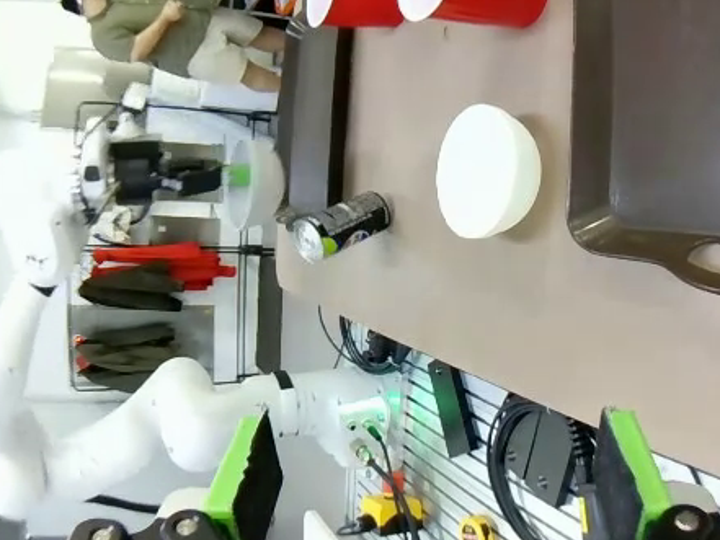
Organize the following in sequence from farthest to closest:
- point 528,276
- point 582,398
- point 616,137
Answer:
point 528,276 > point 582,398 > point 616,137

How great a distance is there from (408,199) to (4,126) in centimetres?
336.6

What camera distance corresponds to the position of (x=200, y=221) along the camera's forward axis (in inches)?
149.08

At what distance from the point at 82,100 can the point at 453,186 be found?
3365 mm

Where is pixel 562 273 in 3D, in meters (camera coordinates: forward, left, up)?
(0.449, -0.159, -0.003)

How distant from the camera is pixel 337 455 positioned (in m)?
1.019

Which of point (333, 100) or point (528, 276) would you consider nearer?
point (528, 276)

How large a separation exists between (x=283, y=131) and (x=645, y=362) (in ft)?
2.967

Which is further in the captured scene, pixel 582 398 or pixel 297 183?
pixel 297 183

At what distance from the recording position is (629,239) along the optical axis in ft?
1.219

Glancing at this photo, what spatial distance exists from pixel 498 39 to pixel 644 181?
227mm

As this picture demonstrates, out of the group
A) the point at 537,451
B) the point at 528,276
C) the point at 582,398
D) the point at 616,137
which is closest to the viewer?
the point at 616,137

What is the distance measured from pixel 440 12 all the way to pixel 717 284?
29.5cm

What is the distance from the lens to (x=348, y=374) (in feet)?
3.373

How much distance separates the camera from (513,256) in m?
0.508

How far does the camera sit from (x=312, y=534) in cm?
123.9

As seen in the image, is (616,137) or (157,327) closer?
(616,137)

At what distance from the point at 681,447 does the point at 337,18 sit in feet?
1.983

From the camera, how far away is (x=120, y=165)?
2.276ft

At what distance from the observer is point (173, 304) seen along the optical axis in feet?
12.133

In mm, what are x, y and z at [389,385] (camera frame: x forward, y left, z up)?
(999, -48, -198)

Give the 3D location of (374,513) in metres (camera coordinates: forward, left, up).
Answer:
(0.910, -0.018, -0.396)

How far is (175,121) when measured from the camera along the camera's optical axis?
3.490 metres
